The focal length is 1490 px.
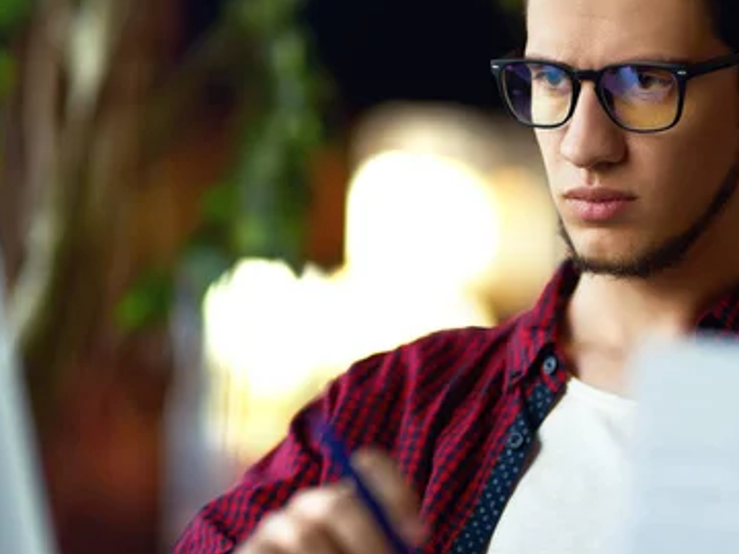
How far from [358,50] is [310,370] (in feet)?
3.32

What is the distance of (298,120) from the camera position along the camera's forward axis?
2576 mm

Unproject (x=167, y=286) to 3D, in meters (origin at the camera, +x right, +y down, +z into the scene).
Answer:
(-0.35, 0.02, 2.61)

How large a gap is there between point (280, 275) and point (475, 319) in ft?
3.93

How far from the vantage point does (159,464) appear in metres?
5.39

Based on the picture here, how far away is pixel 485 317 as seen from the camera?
5072mm

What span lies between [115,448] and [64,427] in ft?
8.73

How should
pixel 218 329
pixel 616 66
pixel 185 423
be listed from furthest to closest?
pixel 185 423 → pixel 218 329 → pixel 616 66

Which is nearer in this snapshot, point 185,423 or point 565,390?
point 565,390

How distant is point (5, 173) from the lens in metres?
2.69

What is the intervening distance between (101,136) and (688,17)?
1.40m

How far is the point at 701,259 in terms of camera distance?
1.35 m

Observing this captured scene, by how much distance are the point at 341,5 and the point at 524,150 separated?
1011mm

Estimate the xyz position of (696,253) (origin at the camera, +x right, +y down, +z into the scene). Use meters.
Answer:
(0.30, -0.02, 1.35)

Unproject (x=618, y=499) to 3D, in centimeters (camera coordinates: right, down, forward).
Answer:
(21, 19, 125)

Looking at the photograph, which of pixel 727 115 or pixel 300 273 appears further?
pixel 300 273

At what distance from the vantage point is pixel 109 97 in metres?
2.49

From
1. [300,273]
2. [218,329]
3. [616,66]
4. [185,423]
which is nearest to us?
[616,66]

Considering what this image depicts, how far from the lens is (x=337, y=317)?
458 cm

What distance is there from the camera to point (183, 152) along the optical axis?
4978 mm

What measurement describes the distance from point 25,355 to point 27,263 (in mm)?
166

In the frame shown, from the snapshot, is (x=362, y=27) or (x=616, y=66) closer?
(x=616, y=66)

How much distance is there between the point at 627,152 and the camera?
128cm
